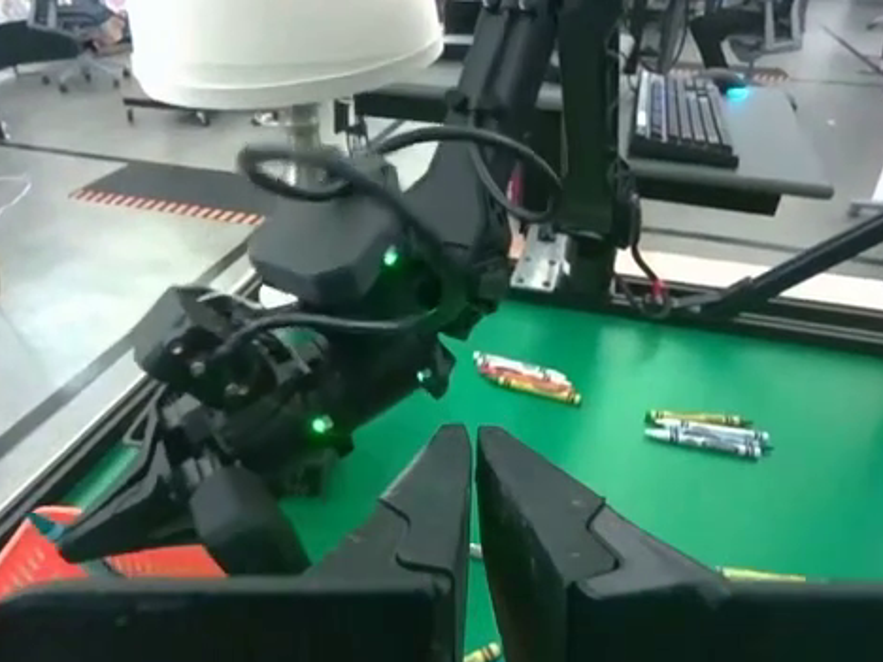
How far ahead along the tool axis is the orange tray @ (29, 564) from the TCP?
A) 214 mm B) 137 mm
A) 214 mm
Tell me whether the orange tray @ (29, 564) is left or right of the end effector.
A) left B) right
A) left
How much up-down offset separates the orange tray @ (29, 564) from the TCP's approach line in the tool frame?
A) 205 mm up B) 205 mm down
B) 205 mm down
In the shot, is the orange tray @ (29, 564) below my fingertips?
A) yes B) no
A) yes
